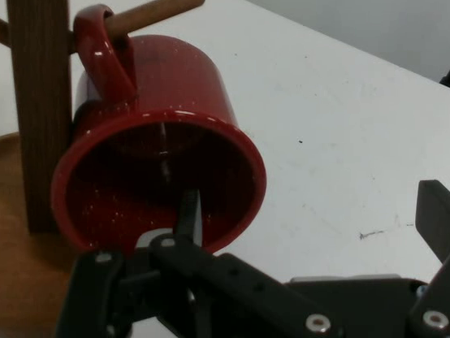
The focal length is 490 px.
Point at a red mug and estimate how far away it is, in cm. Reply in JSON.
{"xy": [157, 135], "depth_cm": 32.0}
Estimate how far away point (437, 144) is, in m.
0.464
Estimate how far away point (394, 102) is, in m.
0.499
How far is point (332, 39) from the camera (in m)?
0.569
